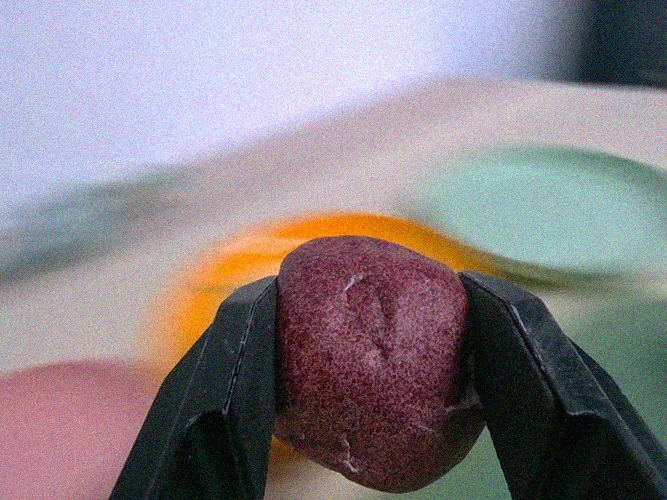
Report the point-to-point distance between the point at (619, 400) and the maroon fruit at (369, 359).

1.6in

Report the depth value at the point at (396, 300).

3.4in

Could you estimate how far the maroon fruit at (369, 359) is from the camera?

3.1in

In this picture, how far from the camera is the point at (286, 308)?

3.5in

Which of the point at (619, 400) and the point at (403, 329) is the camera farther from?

the point at (403, 329)

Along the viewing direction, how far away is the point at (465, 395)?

3.3in

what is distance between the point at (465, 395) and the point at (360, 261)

1.4in

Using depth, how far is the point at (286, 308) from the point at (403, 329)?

1.0in

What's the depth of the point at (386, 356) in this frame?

3.1in

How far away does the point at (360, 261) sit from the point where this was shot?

3.7in

